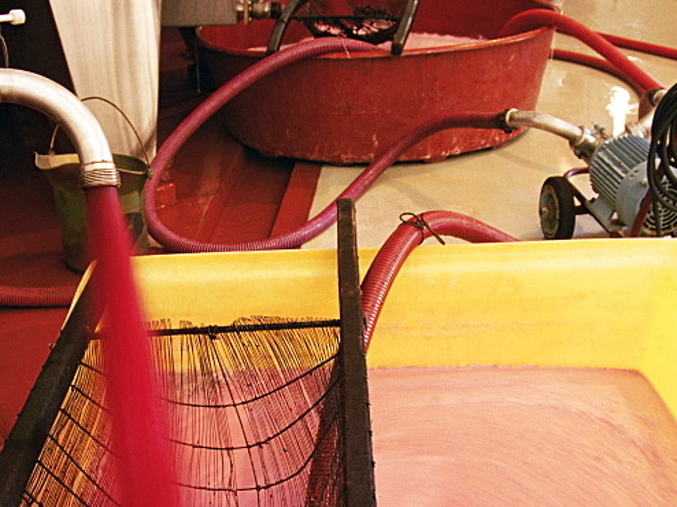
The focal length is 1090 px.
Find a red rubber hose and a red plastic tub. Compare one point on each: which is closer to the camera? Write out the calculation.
Red rubber hose: at (330, 208), depth ≈ 325.2 cm
Red plastic tub: at (387, 84), depth ≈ 358.0 cm
Comparison: 325.2 < 358.0
Closer: red rubber hose
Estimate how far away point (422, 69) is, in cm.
355.2
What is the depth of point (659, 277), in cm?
247.5
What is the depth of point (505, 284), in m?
2.503
